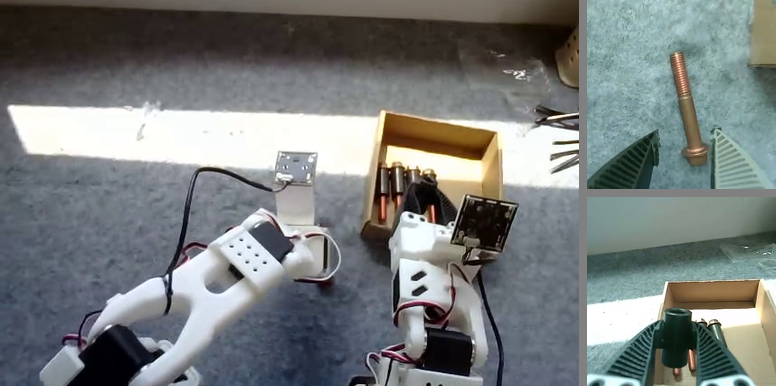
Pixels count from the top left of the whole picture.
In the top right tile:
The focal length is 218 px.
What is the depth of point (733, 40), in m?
0.152
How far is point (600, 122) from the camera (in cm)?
14.3
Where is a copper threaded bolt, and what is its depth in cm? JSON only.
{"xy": [686, 103], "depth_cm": 14.4}
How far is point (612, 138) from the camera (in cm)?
14.6
